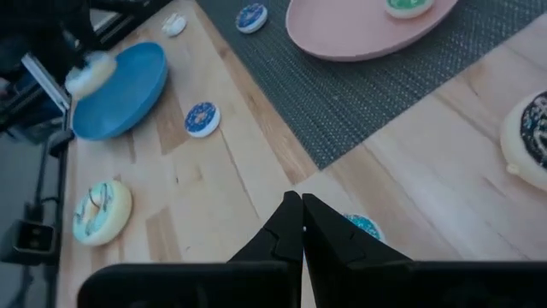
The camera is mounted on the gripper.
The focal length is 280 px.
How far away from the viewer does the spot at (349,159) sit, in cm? About 26 cm.
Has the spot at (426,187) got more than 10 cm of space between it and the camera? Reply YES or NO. YES
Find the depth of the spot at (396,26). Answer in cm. The camera is 30 cm from the spot at (396,26).
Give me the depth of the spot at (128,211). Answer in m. Looks like 0.34 m.
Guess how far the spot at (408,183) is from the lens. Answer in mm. 230 mm.
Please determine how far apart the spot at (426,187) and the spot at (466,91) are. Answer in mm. It's about 99 mm.
